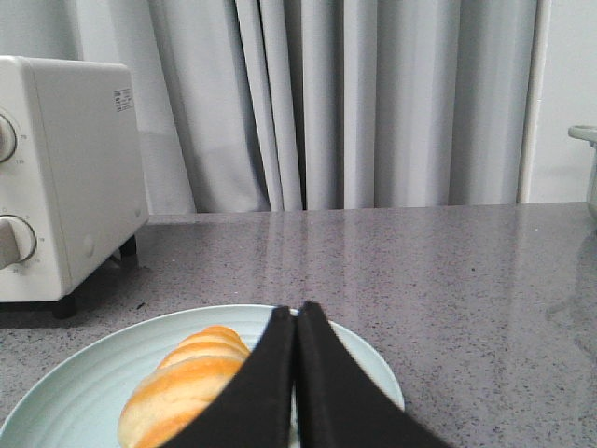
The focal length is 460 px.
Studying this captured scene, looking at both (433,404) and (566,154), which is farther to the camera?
(566,154)

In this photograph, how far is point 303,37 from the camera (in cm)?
64.0

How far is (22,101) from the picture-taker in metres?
0.31

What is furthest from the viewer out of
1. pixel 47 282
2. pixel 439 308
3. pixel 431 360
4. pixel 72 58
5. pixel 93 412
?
pixel 72 58

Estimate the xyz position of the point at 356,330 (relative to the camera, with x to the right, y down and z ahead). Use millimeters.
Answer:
(41, 88, 346)

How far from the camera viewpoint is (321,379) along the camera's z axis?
0.08m

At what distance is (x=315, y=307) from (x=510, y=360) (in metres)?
0.25

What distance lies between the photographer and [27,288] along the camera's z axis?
0.35m

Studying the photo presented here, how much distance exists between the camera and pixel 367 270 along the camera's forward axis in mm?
458

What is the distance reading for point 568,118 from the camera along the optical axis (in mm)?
661

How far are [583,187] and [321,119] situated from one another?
402 mm

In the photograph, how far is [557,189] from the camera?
688mm

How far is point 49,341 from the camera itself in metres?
0.35

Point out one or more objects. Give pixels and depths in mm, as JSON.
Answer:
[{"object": "white sticker", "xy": [123, 99], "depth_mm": 468}]

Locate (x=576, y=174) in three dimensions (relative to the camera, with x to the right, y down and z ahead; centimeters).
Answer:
(40.4, -5.9, 68.0)

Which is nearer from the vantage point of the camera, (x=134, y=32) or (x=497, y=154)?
(x=134, y=32)

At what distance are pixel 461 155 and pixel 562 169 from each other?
14.7cm

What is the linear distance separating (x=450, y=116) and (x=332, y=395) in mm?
659
